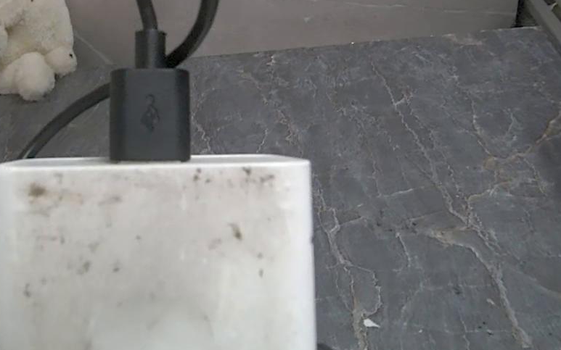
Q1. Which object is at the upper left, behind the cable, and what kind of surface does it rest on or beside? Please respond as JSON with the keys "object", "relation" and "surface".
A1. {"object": "fluffy cream-coloured item", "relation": "on or beside", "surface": "grey marble-patterned surface"}

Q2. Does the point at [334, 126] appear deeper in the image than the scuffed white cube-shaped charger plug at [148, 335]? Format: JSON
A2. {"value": true}

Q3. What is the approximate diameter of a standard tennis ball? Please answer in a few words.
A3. About 6.7 centimetres.

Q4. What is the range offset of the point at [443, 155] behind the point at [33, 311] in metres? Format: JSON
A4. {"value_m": 0.312}

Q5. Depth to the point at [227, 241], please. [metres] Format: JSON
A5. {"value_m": 0.078}

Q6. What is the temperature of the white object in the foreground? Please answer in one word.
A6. Unknown

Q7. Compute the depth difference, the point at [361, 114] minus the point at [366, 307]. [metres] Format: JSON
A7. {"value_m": 0.133}

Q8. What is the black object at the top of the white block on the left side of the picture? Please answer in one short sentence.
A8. It is a black USB cable connector.

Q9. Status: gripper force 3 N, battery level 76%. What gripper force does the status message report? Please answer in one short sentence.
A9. The reported gripper force is 3 N.

